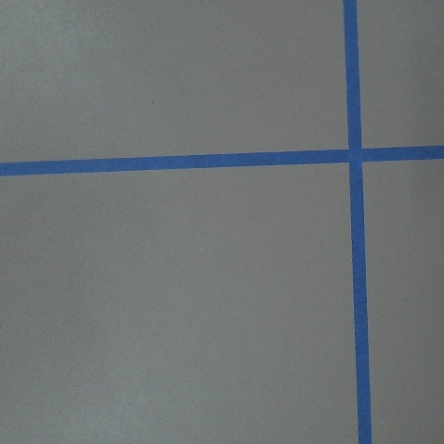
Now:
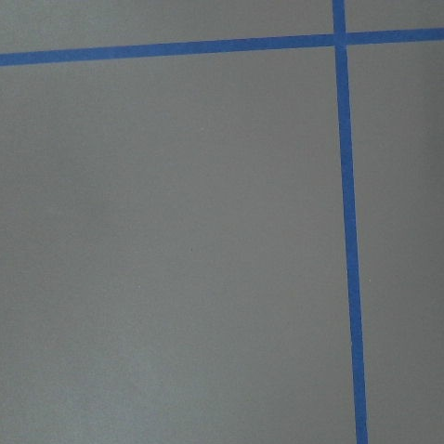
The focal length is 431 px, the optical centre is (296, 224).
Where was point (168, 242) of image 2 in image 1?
[162, 368]
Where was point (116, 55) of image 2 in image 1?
[113, 167]
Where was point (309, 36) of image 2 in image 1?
[320, 152]
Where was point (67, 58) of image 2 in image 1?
[61, 169]
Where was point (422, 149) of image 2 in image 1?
[440, 273]
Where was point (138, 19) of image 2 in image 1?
[138, 130]
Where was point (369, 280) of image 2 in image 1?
[380, 415]
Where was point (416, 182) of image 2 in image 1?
[433, 309]
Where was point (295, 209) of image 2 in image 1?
[301, 335]
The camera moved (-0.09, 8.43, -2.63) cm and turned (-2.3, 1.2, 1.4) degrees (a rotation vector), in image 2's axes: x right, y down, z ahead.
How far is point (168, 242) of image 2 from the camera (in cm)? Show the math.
Same point in image 1: (162, 368)
Lens distortion: small
Without the rotation = (162, 368) rotated by (2.3, -1.2, -1.4) degrees = (157, 353)
Parallax in y = 353 − 242 = 111 px
Pixels from centre = 353 − 224 = 129 px
Depth = (focal length × move down − pixels from centre × move ahead) ÷ parallax = (431 × 8.43 − 129 × (-2.63)) ÷ 111 = (3633.33 − (-339.27)) ÷ 111 = 3972.6 ÷ 111 = 35.8 cm
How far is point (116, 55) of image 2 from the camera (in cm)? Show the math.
Same point in image 1: (113, 167)
Lens distortion: small
Without the rotation = (113, 167) rotated by (2.3, -1.2, -1.4) degrees = (100, 153)
Parallax in y = 153 − 55 = 98 px
Pixels from centre = 153 − 224 = -71 px
Depth = (focal length × move down − pixels from centre × move ahead) ÷ parallax = (431 × 8.43 − (-71) × (-2.63)) ÷ 98 = (3633.33 − 186.73) ÷ 98 = 3446.6 ÷ 98 = 35.2 cm
